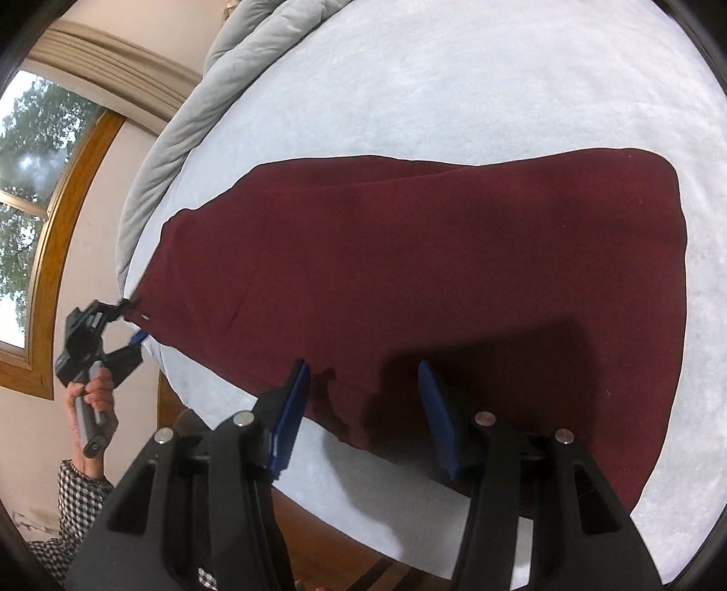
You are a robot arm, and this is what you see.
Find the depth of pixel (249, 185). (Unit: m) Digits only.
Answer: 0.272
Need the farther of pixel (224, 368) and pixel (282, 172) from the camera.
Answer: pixel (282, 172)
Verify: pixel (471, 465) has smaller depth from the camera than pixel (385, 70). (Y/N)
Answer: Y
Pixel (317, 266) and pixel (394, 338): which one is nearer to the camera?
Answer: pixel (394, 338)
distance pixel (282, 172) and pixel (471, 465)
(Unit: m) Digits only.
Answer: 0.276
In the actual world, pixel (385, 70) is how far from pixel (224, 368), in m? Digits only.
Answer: 0.362
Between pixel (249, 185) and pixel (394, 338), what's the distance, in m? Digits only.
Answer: 0.241
